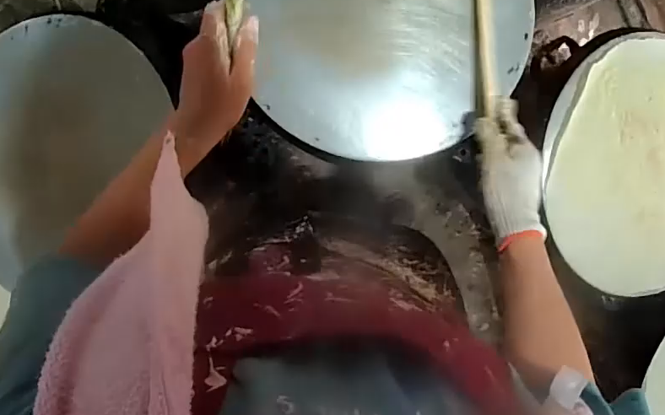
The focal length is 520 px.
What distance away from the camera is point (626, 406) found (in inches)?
15.99

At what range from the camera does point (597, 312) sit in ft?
2.95

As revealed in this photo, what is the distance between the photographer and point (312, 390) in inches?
10.55

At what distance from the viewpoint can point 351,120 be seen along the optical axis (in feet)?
2.00

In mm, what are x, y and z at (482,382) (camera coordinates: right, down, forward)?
(91, 112, 304)

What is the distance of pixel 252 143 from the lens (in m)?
0.93

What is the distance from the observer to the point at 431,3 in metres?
0.59

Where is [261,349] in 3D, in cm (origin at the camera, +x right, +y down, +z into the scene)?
(-4.2, 8.4, 29.6)

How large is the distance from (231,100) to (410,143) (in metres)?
0.27

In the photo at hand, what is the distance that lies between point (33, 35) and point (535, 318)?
2.205 ft

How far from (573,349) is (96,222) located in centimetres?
45.5

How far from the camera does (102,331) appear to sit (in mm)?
235

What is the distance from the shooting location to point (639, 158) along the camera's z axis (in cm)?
63.3

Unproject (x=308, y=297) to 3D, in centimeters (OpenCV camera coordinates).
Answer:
(-1.6, 6.2, 35.1)

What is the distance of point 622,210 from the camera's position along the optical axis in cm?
64.9
